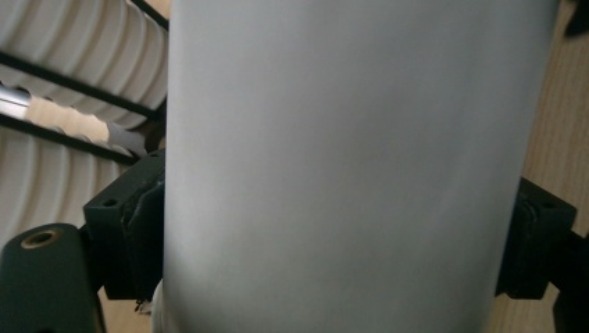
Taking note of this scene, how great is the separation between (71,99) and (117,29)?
0.05m

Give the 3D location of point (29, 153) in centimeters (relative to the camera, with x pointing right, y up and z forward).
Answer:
(-13.8, 0.7, 15.6)

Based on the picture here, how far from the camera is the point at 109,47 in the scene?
0.588 feet

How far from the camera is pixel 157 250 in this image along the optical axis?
75 millimetres

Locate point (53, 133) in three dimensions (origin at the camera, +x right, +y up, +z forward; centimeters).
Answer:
(-13.2, 1.8, 16.4)

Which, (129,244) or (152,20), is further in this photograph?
(152,20)

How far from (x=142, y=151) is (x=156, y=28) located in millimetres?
87

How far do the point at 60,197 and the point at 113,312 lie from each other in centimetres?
9.7

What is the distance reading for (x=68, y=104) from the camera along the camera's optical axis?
189mm

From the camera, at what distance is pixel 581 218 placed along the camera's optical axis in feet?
0.34

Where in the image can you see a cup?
[347, 167]

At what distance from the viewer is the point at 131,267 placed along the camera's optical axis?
0.07 m

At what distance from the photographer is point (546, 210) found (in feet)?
0.20

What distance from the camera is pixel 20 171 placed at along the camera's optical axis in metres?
0.15

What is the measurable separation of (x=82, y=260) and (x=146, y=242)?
1.5 cm

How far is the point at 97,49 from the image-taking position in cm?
17.5

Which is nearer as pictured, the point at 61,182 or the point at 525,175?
the point at 525,175
